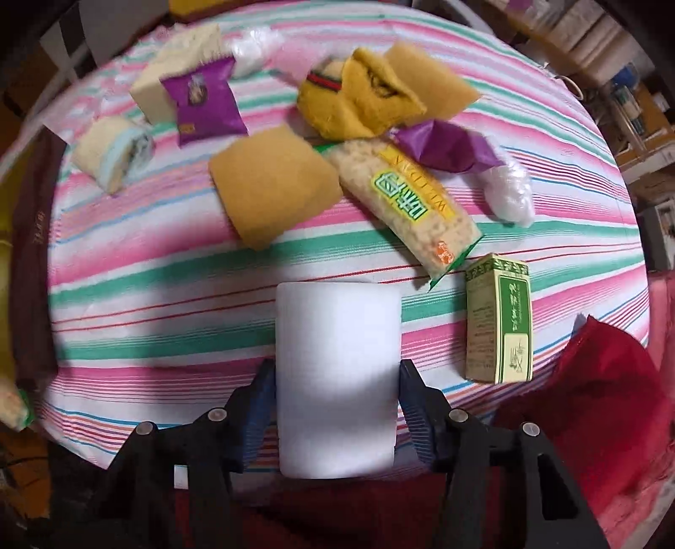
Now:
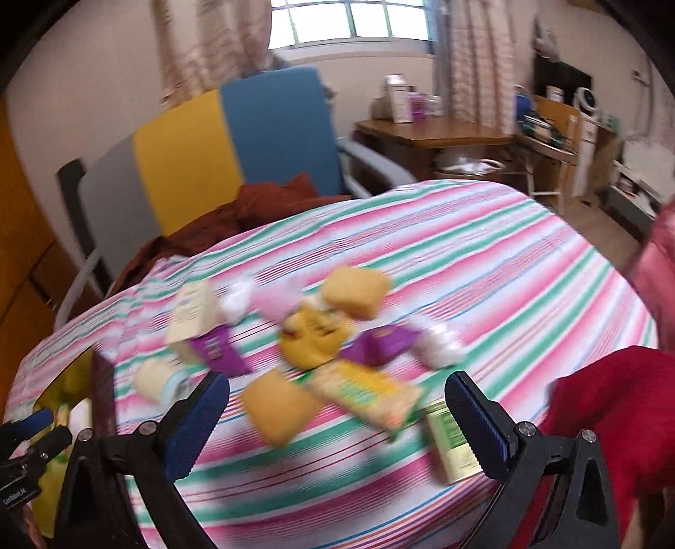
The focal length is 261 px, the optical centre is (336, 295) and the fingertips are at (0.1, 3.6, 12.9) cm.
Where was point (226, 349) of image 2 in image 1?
[217, 92]
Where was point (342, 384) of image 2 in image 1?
[383, 175]
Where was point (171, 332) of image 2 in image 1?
[144, 74]
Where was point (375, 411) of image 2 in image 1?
[420, 229]
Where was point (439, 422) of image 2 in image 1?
[500, 287]
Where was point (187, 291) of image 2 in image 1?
[183, 36]
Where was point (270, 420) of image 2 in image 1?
[252, 198]
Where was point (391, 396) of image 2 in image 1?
[444, 221]
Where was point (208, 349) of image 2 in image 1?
[190, 88]
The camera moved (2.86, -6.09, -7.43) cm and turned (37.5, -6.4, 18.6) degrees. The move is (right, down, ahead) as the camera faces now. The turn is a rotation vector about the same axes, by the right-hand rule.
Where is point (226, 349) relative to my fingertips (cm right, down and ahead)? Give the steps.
Same point in image 1: (217, 92)
Lens distortion: too large to triangulate
Depth by eye ~ 24.2 cm
Right of the camera ~ -11.1 cm
Down from the camera ~ 5.4 cm
From the fingertips = (right, down, depth) - fingertips = (-11.1, 5.4, 24.2) - (0.1, 3.6, 12.9) = (-11.2, 1.8, 11.3) cm
If I closed now, would that point be between the fingertips? no
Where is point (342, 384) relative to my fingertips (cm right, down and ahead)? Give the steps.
Same point in image 1: (383, 175)
Lens distortion: small
Corrected for the turn = (383, 175) rotated by (-37.5, 6.4, -18.6) degrees = (398, 338)
Shift in x = 398 - 342 = 56 px
Pixels from centre = 398 - 336 = 62 px
Depth = (focal length * move right - pixels from centre * move ahead) / shift = (261 * 2.86 - 62 * (-7.43)) / 56 = (746.46 - (-460.66)) / 56 = 1207.12 / 56 = 21.6 cm
Right of the camera ~ 0.5 cm
Down from the camera ~ 7.7 cm
From the fingertips = (right, down, depth) - fingertips = (0.5, 7.7, 21.6) - (0.1, 3.6, 12.9) = (0.4, 4.1, 8.7) cm
If I closed now, would that point be between the fingertips? no
